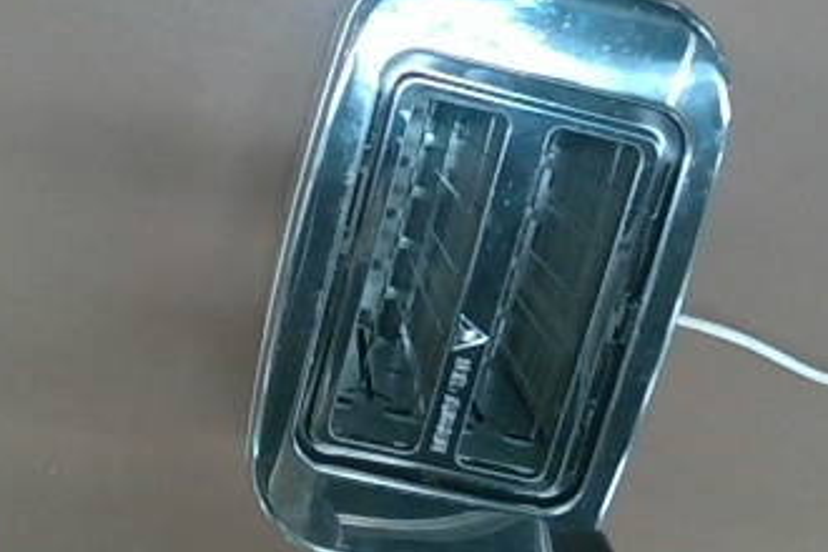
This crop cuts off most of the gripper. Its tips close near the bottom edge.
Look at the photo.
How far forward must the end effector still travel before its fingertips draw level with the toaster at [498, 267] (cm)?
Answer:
20.9
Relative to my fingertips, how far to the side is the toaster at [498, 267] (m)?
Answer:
right: 0.073
